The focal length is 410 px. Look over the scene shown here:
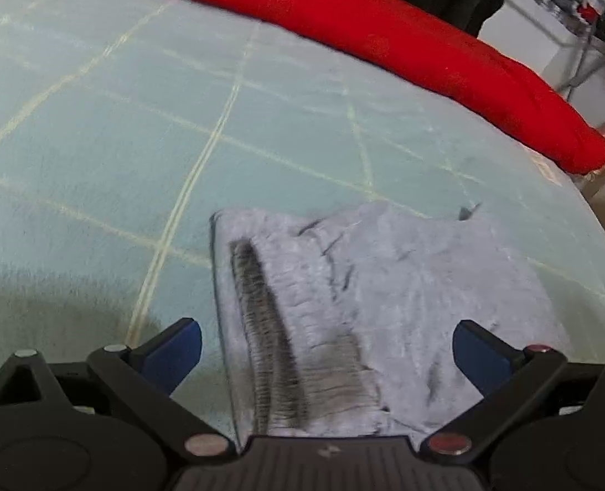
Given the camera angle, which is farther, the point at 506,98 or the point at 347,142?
the point at 506,98

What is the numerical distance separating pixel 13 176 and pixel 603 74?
3.006 metres

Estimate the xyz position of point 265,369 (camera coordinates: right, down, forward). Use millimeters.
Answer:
(-21, 70, 225)

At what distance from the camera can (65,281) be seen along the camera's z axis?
210 millimetres

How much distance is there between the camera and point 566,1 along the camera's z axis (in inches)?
80.01

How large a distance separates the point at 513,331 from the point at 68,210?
382mm

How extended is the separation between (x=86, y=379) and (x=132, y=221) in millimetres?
186

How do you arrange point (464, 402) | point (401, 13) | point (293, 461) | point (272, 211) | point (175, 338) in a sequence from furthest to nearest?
point (401, 13) > point (272, 211) > point (464, 402) > point (175, 338) > point (293, 461)

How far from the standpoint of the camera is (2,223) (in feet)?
0.684

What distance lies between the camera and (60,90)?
314 millimetres

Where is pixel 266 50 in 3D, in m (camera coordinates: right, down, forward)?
(-0.059, -0.298, 0.582)

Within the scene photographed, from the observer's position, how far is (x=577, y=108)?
2182mm

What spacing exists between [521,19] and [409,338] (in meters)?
2.967

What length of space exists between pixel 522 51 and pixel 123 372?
320.8 cm

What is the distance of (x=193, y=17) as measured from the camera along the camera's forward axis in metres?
0.567

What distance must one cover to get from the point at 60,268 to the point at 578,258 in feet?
2.316

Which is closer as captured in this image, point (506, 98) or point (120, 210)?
point (120, 210)

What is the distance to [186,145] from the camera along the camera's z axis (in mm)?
342

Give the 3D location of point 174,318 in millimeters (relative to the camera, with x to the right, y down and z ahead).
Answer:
(-75, 43, 229)

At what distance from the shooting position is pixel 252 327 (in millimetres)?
245

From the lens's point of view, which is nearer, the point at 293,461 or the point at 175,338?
the point at 293,461

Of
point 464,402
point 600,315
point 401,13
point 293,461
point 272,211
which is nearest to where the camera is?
point 293,461

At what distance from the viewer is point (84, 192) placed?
0.844 feet
